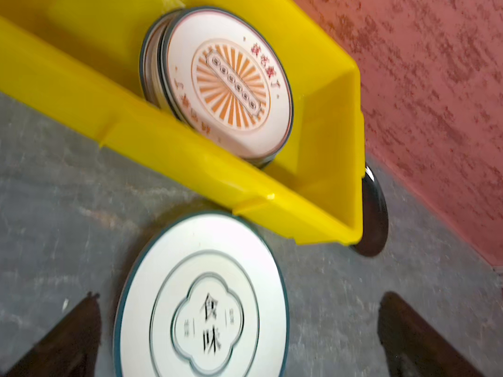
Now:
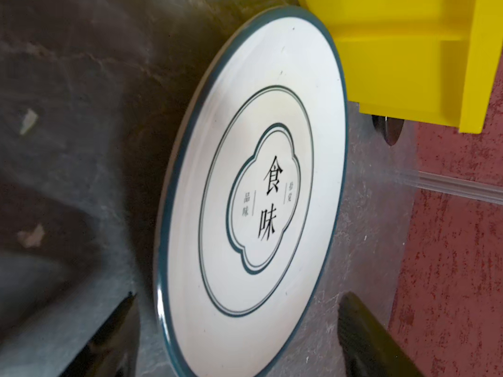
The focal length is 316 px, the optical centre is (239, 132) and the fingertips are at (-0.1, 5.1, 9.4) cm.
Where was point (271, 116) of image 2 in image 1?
[198, 270]
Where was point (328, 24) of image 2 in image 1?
[232, 205]
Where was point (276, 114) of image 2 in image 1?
[202, 268]
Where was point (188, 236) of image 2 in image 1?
[140, 355]
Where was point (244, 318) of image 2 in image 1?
out of view
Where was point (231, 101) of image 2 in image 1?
[158, 272]
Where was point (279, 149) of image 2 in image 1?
[211, 288]
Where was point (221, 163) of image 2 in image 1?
[160, 308]
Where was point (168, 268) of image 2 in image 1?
out of view
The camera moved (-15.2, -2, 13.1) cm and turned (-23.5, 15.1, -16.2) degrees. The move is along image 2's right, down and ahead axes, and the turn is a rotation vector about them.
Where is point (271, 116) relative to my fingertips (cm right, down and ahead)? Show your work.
Same point in image 1: (198, 270)
Lens distortion: small
Corrected for the turn = (198, 270) rotated by (23.5, -15.1, 16.2) degrees = (95, 110)
Parallax in x = 95 - 271 = -176 px
Pixels from centre = 95 - 239 = -144 px
Depth = (focal length · move right - pixels from centre · move ahead) / parallax = (316 · (-15.2) - (-144) · 13.1) / (-176) = (-4803.2 - (-1886.4)) / (-176) = -2916.8 / (-176) = 16.6 cm
Right of the camera = (x - centre x) · depth / focal length = (271 - 239) · 16.6 / 316 = 1.7 cm
Down from the camera = (y - centre y) · depth / focal length = (116 - 132) · 16.6 / 316 = -0.8 cm
From the fingertips = (right, down, depth) - fingertips = (1.7, -0.8, 16.6) - (-0.1, 5.1, 9.4) = (1.8, -5.9, 7.2) cm
Between the fingers? no
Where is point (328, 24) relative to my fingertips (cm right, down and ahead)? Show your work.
Same point in image 1: (232, 205)
Lens distortion: small
Corrected for the turn = (232, 205) rotated by (23.5, -15.1, 16.2) degrees = (144, 57)
Parallax in x = 144 - 328 = -184 px
Pixels from centre = 144 - 239 = -95 px
Depth = (focal length · move right - pixels from centre · move ahead) / parallax = (316 · (-15.2) - (-95) · 13.1) / (-184) = (-4803.2 - (-1244.5)) / (-184) = -3558.7 / (-184) = 19.3 cm
Right of the camera ≈ 5.4 cm
Down from the camera ≈ -6.1 cm
From the fingertips = (right, down, depth) - fingertips = (5.4, -6.1, 19.3) - (-0.1, 5.1, 9.4) = (5.5, -11.2, 9.9) cm
Between the fingers? no
